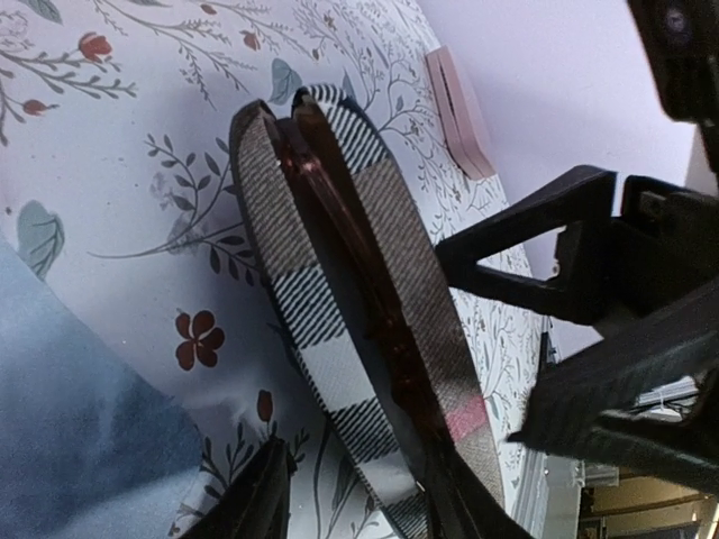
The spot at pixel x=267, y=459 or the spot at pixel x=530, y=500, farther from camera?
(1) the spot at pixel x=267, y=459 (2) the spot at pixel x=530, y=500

(2)

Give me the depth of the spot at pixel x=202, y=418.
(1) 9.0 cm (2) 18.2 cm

(1)

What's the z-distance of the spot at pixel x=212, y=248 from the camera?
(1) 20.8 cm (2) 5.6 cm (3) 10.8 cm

(3)

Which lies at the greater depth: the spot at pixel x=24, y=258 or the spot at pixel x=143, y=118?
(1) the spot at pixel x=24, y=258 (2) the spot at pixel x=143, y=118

(2)

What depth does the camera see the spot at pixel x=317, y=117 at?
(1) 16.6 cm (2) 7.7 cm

(2)

